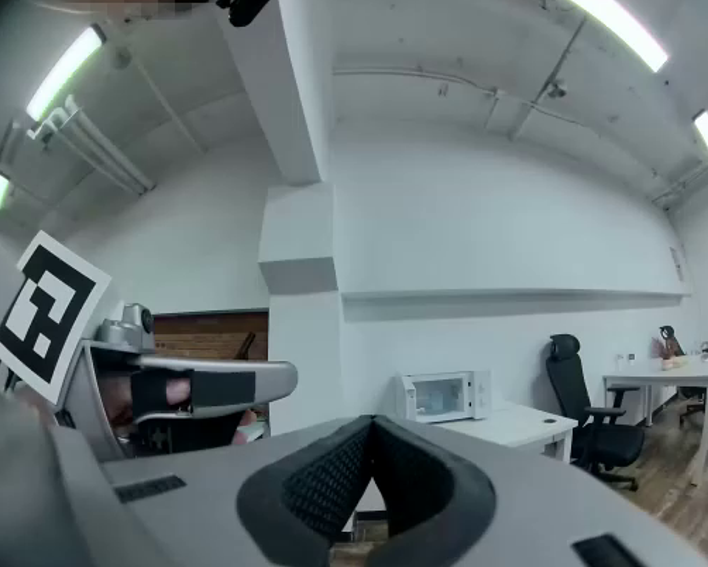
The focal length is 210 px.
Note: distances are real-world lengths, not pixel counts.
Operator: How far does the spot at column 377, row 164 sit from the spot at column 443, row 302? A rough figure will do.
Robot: Around 1.1 m, point to point.
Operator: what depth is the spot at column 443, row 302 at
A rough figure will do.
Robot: It's 1.3 m away.
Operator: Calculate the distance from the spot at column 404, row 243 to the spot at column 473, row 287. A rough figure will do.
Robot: The distance is about 0.5 m.
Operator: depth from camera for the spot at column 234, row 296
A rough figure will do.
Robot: Estimated at 1.3 m.
